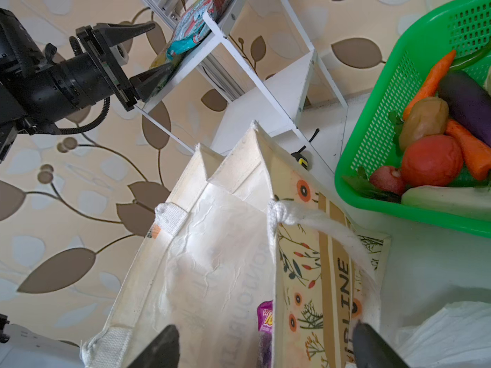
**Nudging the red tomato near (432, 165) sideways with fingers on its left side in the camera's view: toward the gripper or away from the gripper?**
away from the gripper

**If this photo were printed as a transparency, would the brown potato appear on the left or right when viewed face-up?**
right

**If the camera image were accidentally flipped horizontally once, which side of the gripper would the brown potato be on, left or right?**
left

